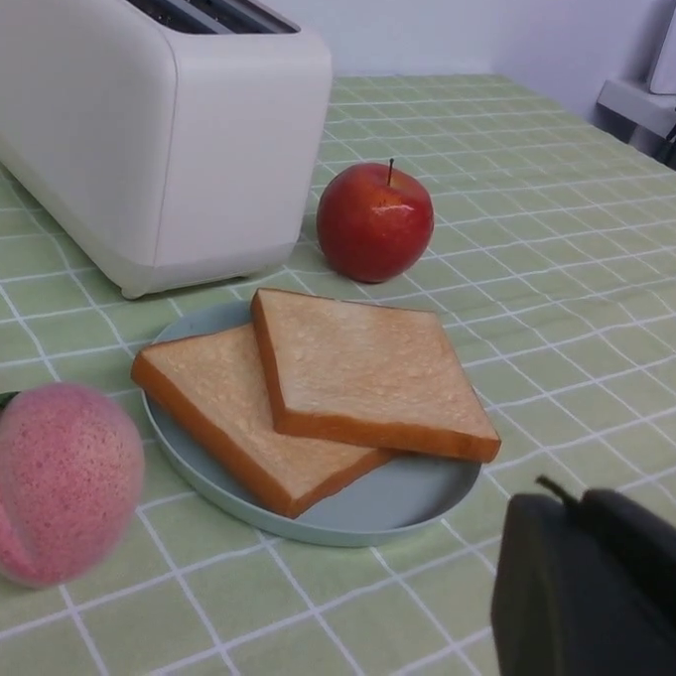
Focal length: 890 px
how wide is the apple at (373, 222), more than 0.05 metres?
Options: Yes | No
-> Yes
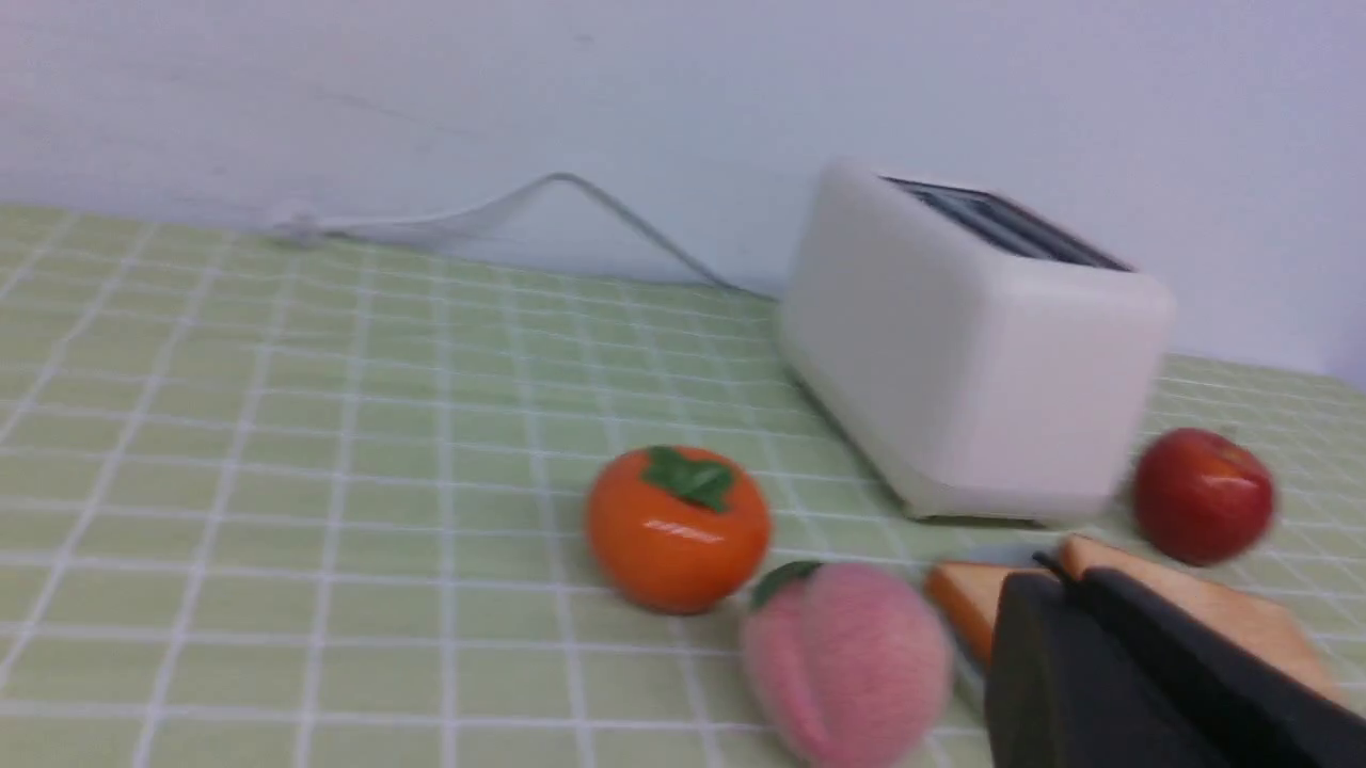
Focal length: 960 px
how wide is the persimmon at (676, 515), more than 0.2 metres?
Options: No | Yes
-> No
